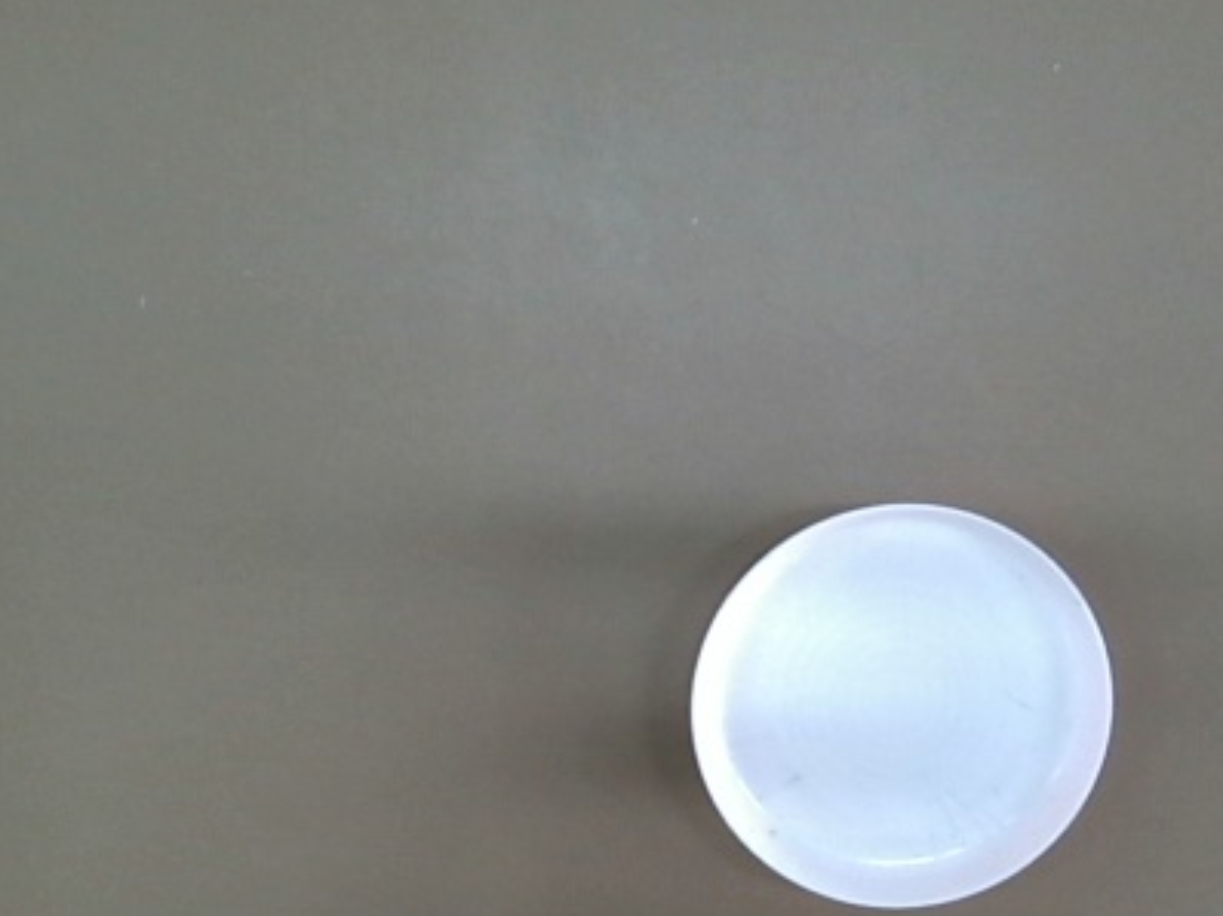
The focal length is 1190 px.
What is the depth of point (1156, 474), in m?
0.52
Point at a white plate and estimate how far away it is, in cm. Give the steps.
Location: (901, 683)
Endpoints: (692, 705), (1110, 705)
Span in pixels = 1110 - 692 = 418 px
Real span ~ 18.6 cm
Distance = focal length * real span / span in pixels = 1190 * 18.6 / 418 = 53.0 cm
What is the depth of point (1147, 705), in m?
0.54
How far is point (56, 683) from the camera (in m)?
0.55
